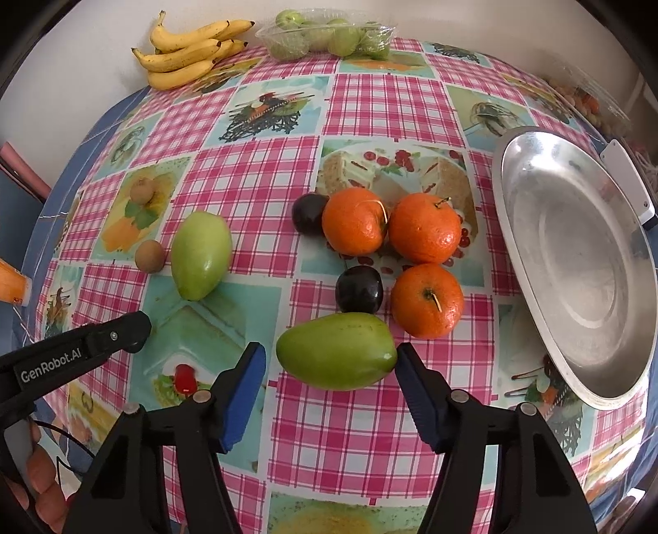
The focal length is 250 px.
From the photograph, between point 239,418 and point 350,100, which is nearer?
point 239,418

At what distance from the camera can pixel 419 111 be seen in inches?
7.14

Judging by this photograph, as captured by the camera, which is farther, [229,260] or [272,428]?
[229,260]

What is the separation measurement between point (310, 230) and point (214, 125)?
187 millimetres

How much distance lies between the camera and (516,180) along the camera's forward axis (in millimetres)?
143

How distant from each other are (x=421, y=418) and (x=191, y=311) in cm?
14.3

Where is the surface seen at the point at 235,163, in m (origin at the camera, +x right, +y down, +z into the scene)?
(-0.076, -0.098, 0.182)

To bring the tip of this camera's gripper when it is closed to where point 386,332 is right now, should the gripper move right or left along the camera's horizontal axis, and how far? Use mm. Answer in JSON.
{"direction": "right", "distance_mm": 24}

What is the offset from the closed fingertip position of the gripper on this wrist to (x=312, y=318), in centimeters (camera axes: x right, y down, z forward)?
(-1.0, -1.7, 0.7)

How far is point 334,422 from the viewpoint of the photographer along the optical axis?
0.12m

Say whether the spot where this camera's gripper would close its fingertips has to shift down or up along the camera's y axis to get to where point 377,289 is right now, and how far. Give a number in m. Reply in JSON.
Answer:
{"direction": "up", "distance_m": 0.033}

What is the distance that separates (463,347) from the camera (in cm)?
12.1

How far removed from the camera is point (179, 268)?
0.403 ft

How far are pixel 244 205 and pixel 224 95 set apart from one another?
0.20 metres

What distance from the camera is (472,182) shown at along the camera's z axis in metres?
0.15

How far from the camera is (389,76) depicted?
0.667 ft

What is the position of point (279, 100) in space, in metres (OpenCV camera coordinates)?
(-0.049, -0.188, 0.207)

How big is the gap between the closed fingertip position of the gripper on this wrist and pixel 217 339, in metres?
0.07

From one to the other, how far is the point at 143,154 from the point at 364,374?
0.33 metres

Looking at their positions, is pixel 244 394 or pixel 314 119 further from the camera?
pixel 314 119

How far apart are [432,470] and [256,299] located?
14.2cm

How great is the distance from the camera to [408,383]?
9.1 centimetres

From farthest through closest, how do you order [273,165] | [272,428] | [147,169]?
[147,169] > [273,165] > [272,428]

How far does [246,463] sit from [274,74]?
1.244 ft

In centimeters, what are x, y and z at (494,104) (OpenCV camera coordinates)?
(18.5, -19.8, 18.0)

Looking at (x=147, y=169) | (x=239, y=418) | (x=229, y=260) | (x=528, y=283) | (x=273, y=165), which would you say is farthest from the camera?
(x=147, y=169)

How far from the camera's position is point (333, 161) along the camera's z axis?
169 mm
